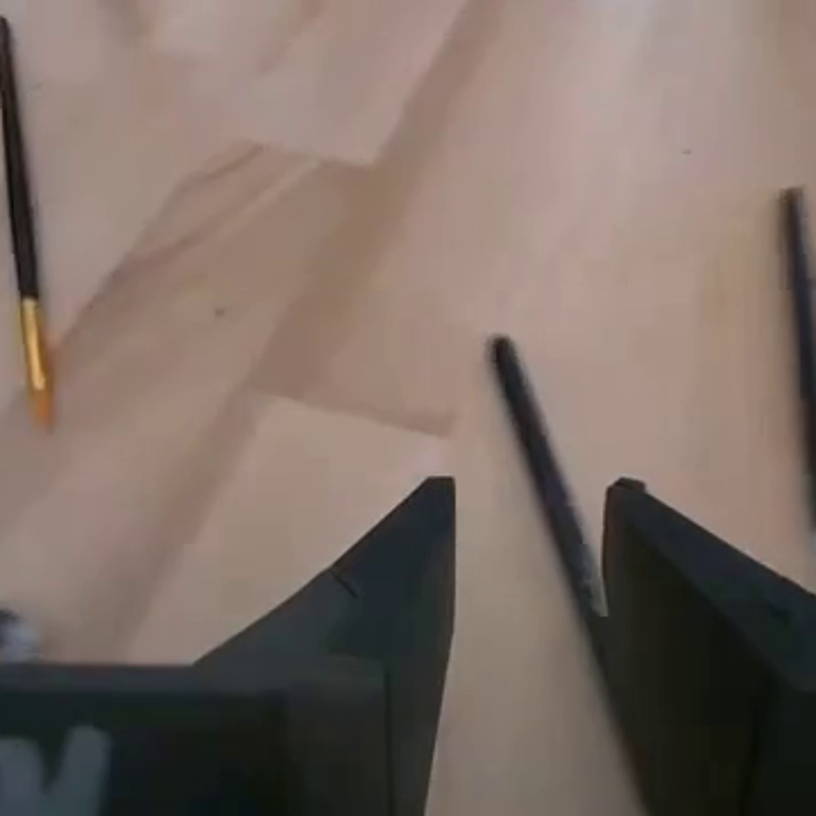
up/down in my cam frame to face the thin paintbrush located at [17, 173]
Answer in a sentence.
Answer:
To line up on the thin paintbrush located at [17, 173], the camera view shows the gripper should go up.
Report the distance the thin paintbrush located at [17, 173] lies ahead of the fingertips along the gripper's heading. I need it in cm. Answer in a sentence.
Answer:
Moving straight along its axis, the tool tip reaches the level of the thin paintbrush located at [17, 173] after 11cm.
Is the gripper currently to the right of the thin paintbrush located at [17, 173], so that it must move left? (Y/N)
Answer:
Y.
